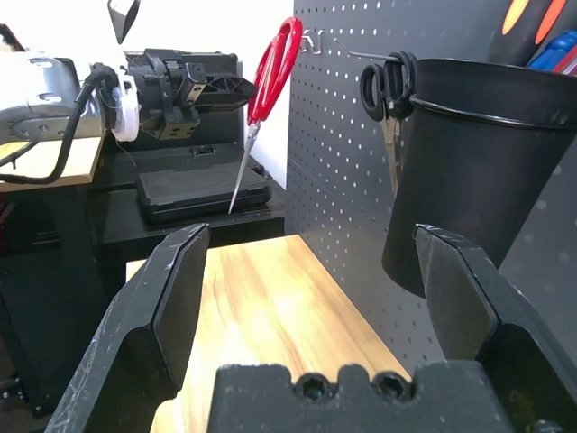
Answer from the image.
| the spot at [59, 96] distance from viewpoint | 225 mm |
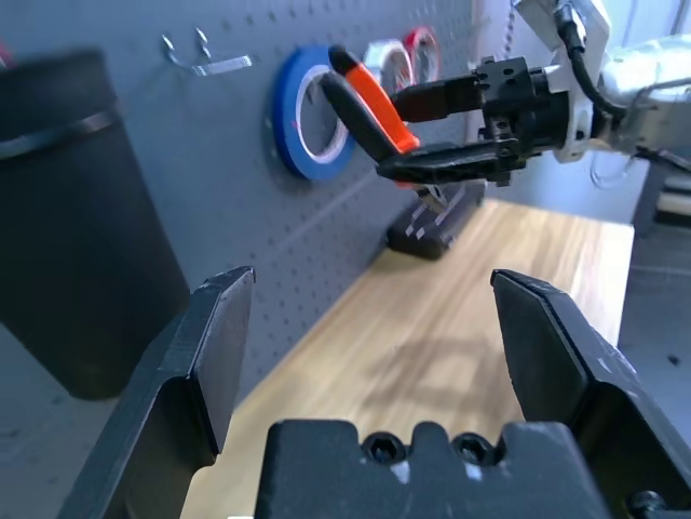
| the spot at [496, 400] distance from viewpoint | 380 mm |
